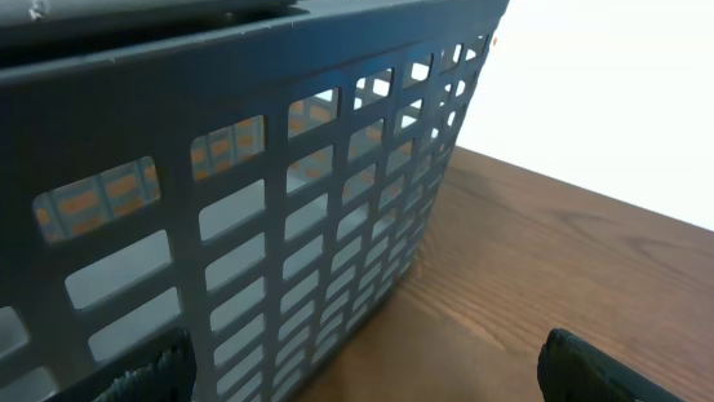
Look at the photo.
Depth reading at point (178, 188)? I need it in mm. Answer: 106
What's the as-the-crow-flies distance from point (652, 216) to point (524, 378)? I need it in mm. Answer: 359
Depth to point (292, 348), please. I need it in mm. Answer: 227
Point (477, 230) is how far from the camera? I need it in mm. Answer: 485
